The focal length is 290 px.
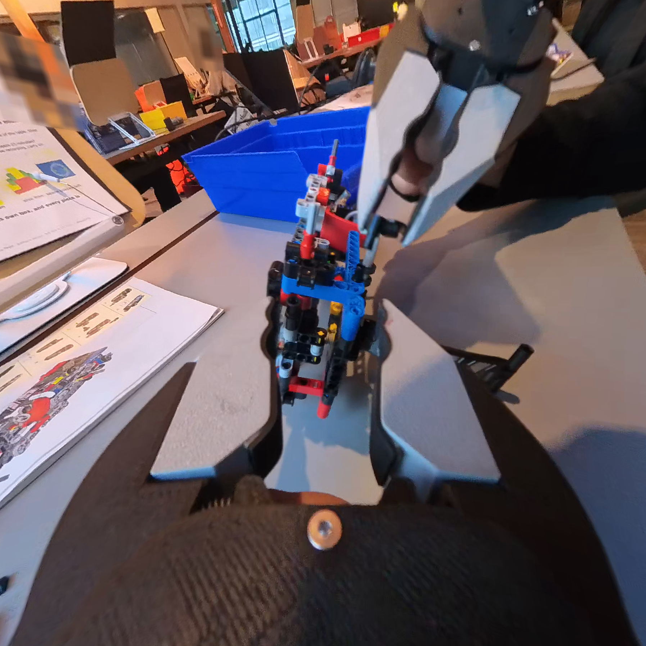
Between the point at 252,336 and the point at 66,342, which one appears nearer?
the point at 252,336

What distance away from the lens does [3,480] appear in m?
0.213

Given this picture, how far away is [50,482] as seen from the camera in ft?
0.684

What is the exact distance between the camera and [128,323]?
13.34 inches

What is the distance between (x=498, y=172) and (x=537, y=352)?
191 millimetres

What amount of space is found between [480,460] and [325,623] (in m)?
0.044

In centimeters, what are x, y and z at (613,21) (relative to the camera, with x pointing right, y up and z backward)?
(72.8, 75.2, -72.6)

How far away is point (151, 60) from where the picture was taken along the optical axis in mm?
5102

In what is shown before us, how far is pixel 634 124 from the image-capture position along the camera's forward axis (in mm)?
265

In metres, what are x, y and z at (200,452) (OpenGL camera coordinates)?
(-0.028, -0.030, -0.066)

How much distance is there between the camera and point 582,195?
316 mm

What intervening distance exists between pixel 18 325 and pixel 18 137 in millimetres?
235

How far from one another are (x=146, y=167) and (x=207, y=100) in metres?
3.818

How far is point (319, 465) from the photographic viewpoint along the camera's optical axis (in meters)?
0.176

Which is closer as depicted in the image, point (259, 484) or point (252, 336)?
point (259, 484)

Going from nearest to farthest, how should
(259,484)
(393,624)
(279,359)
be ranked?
(393,624), (259,484), (279,359)

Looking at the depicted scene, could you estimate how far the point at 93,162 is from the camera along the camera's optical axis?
420mm

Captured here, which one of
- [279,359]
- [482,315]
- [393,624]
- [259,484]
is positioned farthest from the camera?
[482,315]

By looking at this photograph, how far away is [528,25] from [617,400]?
0.215 m

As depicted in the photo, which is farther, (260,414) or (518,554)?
(260,414)

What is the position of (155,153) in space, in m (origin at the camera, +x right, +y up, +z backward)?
(-1.032, 1.035, -1.820)

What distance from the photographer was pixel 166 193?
2230 mm

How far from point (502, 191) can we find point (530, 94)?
0.167 m
